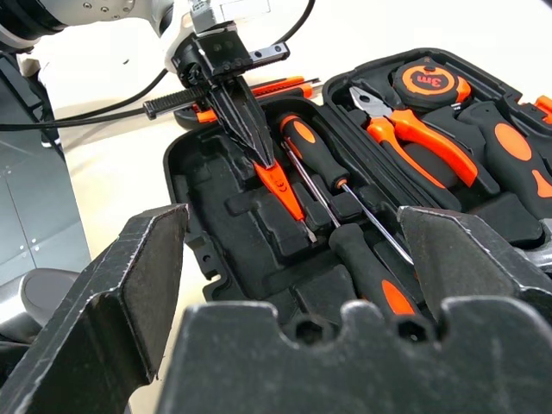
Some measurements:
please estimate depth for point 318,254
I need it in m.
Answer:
0.229
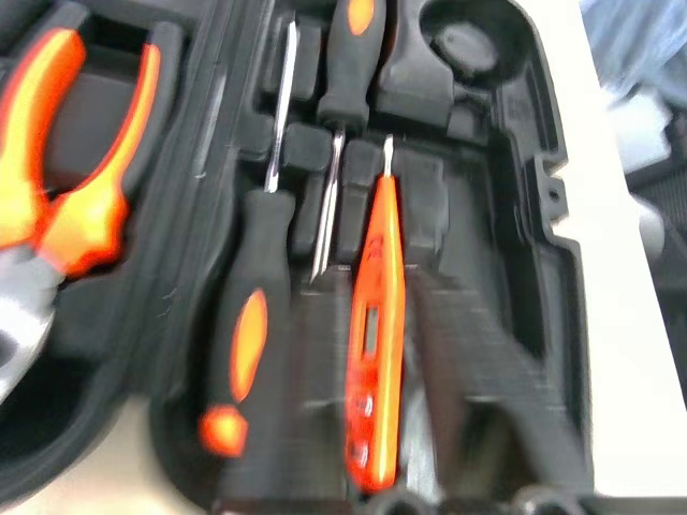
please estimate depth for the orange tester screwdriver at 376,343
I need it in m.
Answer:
0.134
